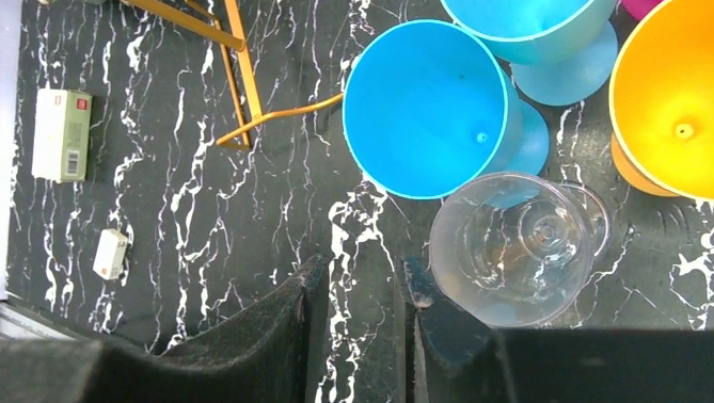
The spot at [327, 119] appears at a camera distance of 44 centimetres.
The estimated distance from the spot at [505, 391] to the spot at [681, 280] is 34 centimetres.
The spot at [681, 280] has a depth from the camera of 30 centimetres.
